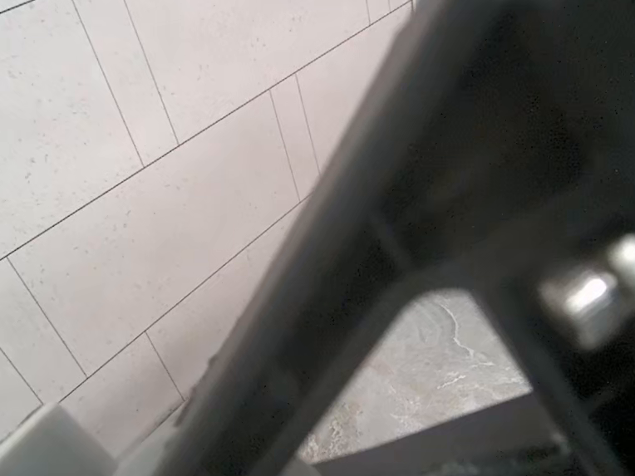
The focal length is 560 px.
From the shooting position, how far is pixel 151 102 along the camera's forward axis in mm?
469

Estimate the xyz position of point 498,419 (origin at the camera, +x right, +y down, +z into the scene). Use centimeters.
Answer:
(2.8, 2.6, 8.3)

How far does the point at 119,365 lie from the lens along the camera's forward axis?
0.496m

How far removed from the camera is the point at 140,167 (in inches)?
18.63

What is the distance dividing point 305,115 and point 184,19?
16.3 cm

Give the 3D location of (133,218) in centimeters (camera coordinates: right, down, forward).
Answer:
(-15.5, -1.3, 47.9)

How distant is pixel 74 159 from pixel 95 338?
0.141m

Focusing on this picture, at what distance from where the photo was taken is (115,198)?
0.464 meters

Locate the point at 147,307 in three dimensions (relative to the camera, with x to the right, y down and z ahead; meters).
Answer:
(-0.153, 0.061, 0.506)

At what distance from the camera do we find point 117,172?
0.459 meters

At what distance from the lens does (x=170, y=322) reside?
529 millimetres

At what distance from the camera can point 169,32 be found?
466mm

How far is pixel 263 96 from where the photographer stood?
1.814 ft

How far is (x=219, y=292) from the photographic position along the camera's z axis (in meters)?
0.564
